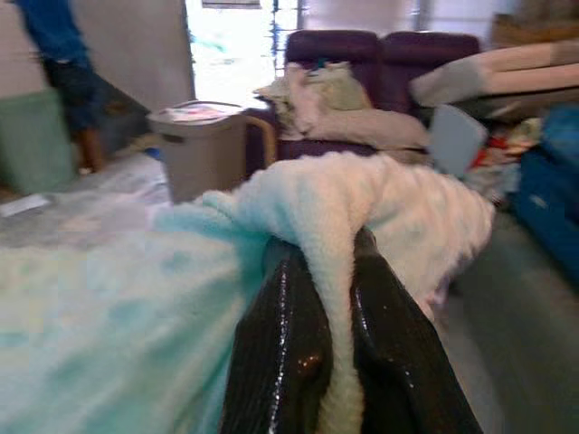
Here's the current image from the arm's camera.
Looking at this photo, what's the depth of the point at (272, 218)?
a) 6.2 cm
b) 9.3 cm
b
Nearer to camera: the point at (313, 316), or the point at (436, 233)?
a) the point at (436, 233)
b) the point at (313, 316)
b
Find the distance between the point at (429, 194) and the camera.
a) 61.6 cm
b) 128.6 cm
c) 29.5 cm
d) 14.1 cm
d
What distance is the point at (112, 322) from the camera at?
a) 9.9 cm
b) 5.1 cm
a
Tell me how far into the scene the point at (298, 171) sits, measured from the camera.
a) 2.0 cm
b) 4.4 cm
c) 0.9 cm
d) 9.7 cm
d
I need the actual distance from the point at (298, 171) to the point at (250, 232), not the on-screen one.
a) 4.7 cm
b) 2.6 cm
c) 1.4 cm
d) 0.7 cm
b
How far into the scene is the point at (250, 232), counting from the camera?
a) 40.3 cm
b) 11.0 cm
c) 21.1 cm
b
